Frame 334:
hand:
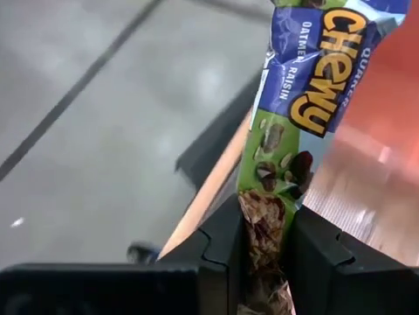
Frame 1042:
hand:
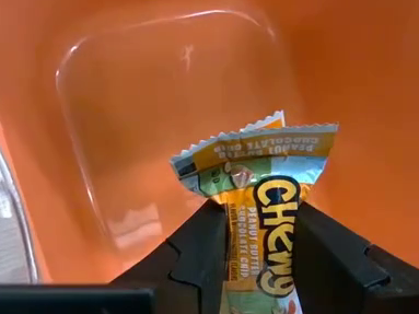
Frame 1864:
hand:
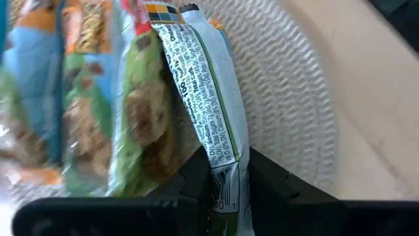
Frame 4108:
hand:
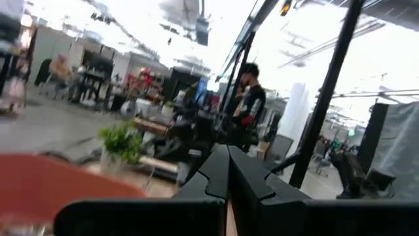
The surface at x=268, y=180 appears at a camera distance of 2.7 in.
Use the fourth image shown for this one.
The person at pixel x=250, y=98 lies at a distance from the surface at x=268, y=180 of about 93.0 in.
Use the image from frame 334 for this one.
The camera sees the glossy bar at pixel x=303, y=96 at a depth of 3.0 in.
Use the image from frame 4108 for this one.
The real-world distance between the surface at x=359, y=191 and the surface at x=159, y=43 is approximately 197.4 in.
